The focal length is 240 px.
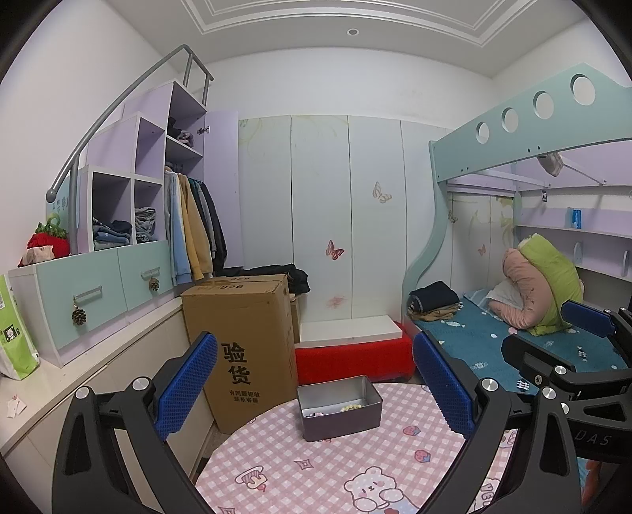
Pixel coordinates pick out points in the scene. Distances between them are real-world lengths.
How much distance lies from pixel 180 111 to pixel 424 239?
1.984m

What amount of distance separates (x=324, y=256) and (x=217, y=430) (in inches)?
52.34

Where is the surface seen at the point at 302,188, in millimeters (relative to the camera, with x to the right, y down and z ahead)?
(-103, -521, 1606)

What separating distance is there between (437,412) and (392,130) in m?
1.766

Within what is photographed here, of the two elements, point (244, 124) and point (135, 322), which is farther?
point (244, 124)

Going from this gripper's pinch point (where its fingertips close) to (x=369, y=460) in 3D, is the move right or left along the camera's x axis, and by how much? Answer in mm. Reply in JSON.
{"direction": "right", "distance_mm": 86}

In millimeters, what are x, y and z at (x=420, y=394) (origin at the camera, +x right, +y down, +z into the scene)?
(229, 286, 454)

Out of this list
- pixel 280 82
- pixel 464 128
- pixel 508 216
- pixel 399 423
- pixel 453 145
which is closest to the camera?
pixel 399 423

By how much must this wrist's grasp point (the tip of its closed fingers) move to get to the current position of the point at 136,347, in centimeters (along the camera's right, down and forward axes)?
(-61.4, 24.5, 49.8)

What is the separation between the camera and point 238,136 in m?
1.465

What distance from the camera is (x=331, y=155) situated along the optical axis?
157.5cm

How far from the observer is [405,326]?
1689mm

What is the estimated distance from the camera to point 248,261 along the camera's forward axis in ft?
5.469

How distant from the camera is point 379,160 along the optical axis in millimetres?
1588

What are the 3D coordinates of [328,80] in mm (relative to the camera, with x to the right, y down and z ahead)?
(87, -1408, 1481)

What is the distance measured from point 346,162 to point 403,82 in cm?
93.2

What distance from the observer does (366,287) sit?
173.0 centimetres

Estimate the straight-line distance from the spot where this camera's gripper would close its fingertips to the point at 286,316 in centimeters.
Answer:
103.9

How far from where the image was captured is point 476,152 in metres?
1.030

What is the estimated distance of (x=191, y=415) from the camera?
2.899ft

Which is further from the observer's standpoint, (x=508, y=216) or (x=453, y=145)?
(x=508, y=216)

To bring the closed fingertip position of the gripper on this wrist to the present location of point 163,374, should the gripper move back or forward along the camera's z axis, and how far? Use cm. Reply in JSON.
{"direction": "back", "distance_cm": 5.6}

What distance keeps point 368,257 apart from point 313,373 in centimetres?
86.6

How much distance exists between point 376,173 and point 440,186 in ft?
1.654

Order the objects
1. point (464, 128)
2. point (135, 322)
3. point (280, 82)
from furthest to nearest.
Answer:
point (280, 82) → point (464, 128) → point (135, 322)

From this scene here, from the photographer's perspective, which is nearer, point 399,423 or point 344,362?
point 399,423

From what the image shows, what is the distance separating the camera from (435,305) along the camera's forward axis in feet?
4.814
